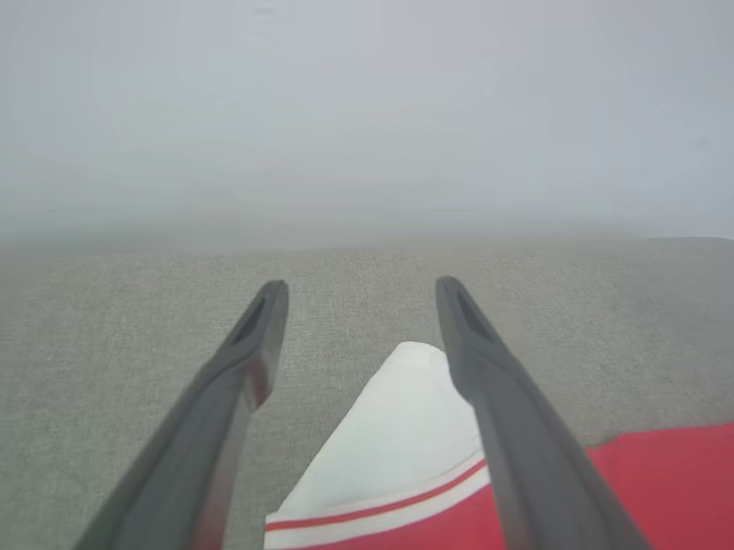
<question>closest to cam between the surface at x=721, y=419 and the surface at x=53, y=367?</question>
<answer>The surface at x=53, y=367.</answer>
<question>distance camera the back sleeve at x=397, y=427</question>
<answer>252 millimetres.</answer>
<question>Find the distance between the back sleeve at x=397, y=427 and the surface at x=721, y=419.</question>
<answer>273 millimetres.</answer>
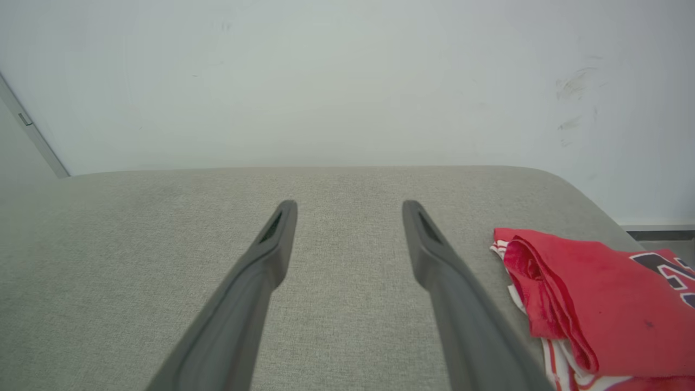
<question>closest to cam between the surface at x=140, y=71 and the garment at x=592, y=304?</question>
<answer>The garment at x=592, y=304.</answer>
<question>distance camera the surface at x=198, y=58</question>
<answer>582 millimetres.</answer>
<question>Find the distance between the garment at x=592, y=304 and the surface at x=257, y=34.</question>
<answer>663 millimetres.</answer>
